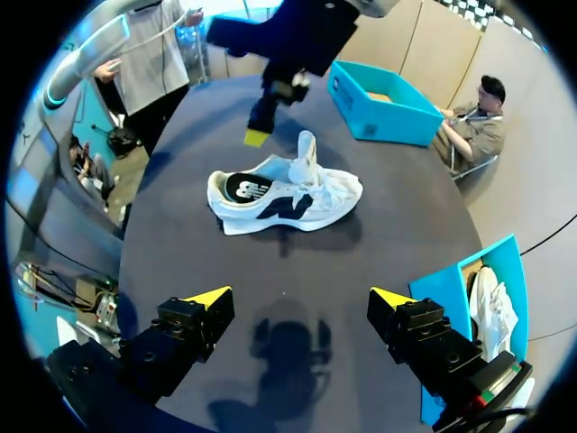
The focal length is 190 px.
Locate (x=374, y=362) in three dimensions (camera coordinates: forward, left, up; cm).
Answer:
(25.7, -13.3, -25.4)

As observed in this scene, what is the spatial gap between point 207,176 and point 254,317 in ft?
1.096

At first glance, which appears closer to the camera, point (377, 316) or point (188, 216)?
point (377, 316)

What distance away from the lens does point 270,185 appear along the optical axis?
33.3 centimetres

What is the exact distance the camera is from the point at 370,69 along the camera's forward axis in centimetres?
56.3

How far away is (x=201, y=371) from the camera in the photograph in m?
0.228

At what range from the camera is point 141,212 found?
0.356 m

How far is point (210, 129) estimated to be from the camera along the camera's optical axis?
1.629 ft

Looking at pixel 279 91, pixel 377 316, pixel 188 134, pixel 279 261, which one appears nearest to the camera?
pixel 377 316

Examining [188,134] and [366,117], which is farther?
[188,134]

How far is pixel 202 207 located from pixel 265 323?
271mm

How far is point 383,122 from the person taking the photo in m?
0.442

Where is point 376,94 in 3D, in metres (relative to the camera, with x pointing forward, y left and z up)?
(0.671, -0.342, 0.579)

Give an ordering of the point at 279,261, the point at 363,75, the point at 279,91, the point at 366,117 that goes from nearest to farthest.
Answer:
the point at 279,91, the point at 279,261, the point at 366,117, the point at 363,75

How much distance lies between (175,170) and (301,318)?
18.64 inches

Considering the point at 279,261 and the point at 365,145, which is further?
the point at 365,145

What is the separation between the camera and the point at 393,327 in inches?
2.69

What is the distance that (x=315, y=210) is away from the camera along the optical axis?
0.336 metres

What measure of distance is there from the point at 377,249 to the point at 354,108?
0.394m

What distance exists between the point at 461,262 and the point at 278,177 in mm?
337

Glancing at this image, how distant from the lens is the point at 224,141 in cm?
47.0

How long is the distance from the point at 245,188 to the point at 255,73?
206.0 cm

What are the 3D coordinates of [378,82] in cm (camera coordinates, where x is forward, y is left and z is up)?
(61.8, -33.9, 61.2)
